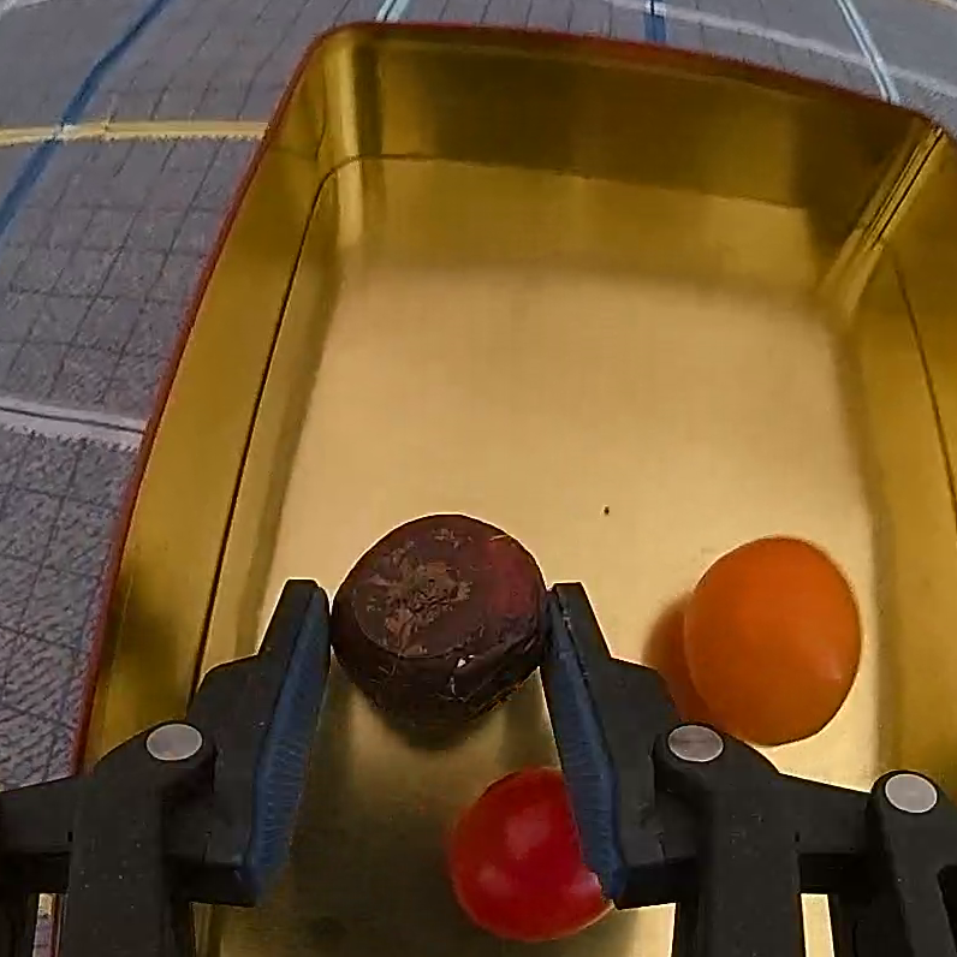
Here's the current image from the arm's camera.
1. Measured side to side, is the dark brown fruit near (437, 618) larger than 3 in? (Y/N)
N
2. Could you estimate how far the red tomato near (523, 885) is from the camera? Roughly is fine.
4 in
